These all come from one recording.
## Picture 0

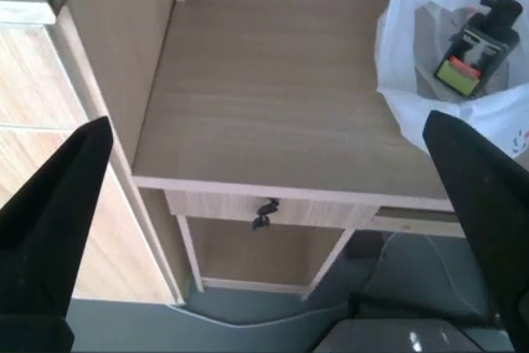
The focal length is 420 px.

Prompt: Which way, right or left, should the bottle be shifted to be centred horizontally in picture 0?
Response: left

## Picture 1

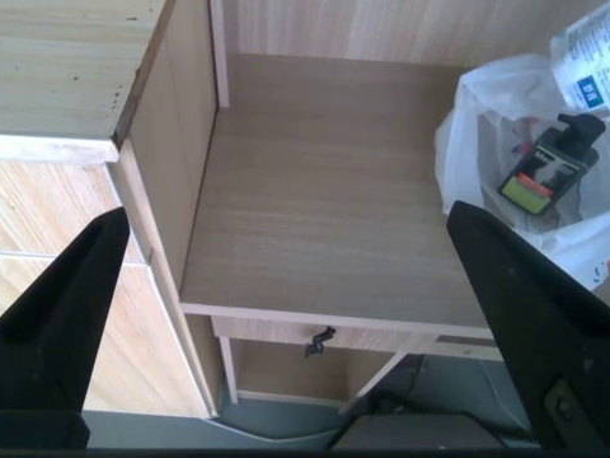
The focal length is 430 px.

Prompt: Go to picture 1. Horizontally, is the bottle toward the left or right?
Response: right

